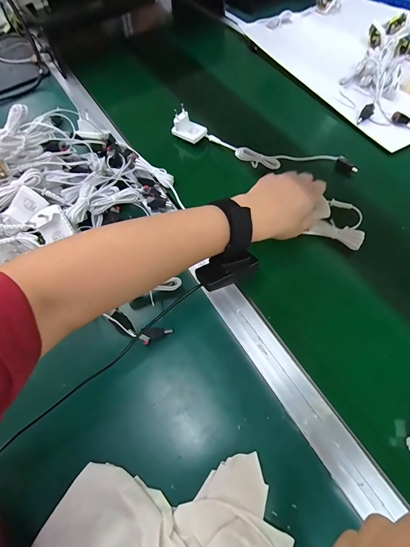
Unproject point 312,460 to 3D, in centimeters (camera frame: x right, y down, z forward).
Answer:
(10.8, 18.7, 29.6)

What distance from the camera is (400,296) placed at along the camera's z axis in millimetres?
456

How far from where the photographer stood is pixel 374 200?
485 millimetres

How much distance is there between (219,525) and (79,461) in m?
0.151

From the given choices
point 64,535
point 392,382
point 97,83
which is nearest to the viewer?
point 64,535

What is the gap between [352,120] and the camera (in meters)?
0.541

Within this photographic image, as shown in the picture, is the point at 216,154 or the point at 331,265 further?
the point at 216,154

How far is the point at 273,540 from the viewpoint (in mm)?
259

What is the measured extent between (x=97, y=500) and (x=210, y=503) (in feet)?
0.351

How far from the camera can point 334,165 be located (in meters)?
0.504

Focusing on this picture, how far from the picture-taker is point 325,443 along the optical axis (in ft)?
0.995

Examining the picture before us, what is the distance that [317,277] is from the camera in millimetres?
491

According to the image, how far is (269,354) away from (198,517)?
175 millimetres

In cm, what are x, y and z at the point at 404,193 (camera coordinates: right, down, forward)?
(32.3, -13.0, 48.0)

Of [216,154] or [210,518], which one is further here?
[216,154]

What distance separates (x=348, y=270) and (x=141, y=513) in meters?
0.423

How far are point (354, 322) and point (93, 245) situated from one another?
41.9cm

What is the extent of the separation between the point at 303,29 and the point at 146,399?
89.5 centimetres

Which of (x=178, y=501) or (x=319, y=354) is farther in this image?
(x=319, y=354)

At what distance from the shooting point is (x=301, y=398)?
332mm

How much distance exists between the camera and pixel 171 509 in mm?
283

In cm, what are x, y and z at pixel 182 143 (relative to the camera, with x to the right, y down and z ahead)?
(-4.2, -25.0, 56.9)

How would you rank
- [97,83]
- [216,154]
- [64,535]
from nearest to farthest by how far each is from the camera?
[64,535] → [216,154] → [97,83]
